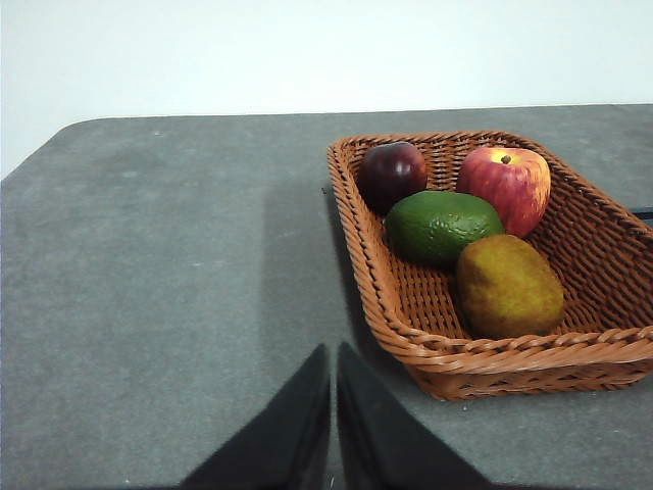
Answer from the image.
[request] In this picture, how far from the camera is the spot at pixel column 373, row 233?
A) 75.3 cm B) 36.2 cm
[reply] B
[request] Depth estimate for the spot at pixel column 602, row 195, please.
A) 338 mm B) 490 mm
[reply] A
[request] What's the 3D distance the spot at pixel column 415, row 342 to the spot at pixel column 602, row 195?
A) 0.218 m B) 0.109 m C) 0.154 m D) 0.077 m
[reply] A
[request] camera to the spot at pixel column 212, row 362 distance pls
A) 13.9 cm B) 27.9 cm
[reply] B
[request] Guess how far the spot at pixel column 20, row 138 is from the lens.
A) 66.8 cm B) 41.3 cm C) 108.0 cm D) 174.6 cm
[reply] A
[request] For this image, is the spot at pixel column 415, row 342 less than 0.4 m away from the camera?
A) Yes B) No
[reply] A
